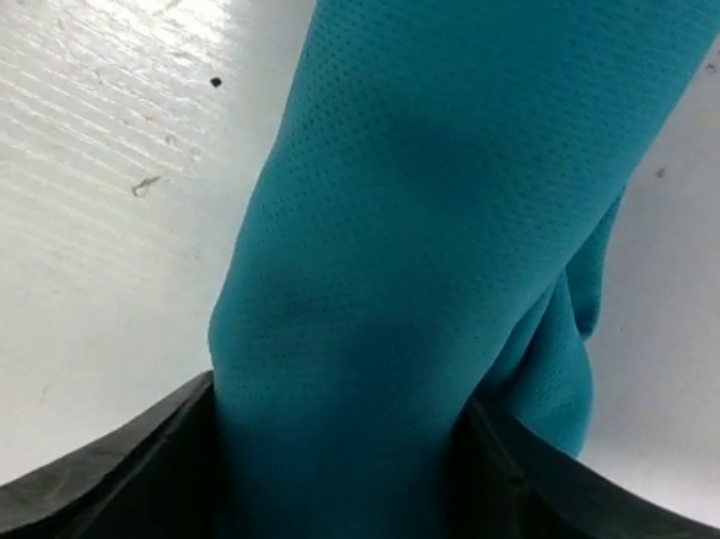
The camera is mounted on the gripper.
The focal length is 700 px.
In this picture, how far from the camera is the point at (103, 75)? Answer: roughly 12.7 cm
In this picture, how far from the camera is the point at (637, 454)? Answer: roughly 16.3 cm
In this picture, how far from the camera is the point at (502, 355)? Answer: roughly 12.5 cm
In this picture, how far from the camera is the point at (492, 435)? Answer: roughly 10.6 cm
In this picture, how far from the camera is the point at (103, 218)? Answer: roughly 14.1 cm
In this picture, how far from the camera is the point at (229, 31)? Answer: roughly 12.0 cm
